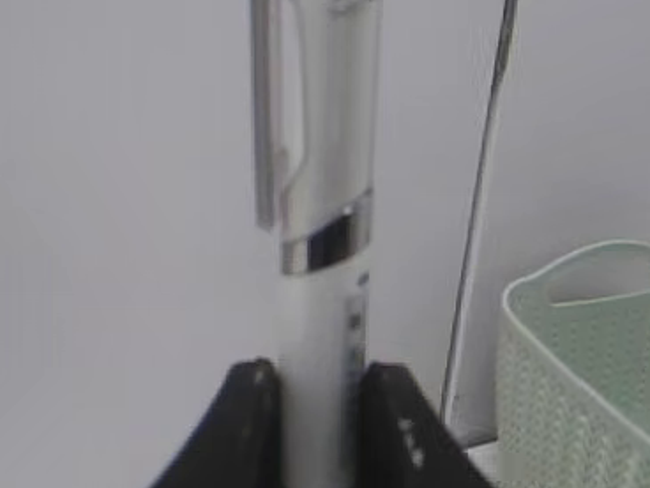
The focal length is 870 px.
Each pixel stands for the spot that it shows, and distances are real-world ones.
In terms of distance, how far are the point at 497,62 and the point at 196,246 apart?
0.132 metres

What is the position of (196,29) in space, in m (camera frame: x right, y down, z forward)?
(-0.040, -0.067, 0.266)

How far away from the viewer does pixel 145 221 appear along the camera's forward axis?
287mm

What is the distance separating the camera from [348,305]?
0.343 feet

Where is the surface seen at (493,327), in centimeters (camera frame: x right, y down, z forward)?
(7.4, 3.7, 38.7)

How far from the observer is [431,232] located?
348 millimetres

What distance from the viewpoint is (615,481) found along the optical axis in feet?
0.904

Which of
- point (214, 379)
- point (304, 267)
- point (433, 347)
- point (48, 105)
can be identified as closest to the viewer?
point (304, 267)

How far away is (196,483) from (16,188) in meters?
0.196

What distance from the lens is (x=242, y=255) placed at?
12.27 inches

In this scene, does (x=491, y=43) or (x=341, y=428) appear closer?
(x=341, y=428)

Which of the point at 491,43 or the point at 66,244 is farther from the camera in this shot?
the point at 491,43

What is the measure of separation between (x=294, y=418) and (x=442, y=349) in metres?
0.278

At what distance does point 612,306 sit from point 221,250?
0.609ft

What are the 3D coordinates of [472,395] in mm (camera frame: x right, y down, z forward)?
(66, 68, 399)

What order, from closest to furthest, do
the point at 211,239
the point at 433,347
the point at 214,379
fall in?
the point at 211,239 < the point at 214,379 < the point at 433,347

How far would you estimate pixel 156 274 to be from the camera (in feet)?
0.978

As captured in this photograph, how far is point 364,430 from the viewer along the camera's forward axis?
10.8cm

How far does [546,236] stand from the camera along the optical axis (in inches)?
14.94

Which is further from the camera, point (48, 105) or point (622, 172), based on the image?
point (622, 172)

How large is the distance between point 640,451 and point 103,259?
17.6 centimetres

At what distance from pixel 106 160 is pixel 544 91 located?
17.5 centimetres

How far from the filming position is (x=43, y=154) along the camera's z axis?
0.261m
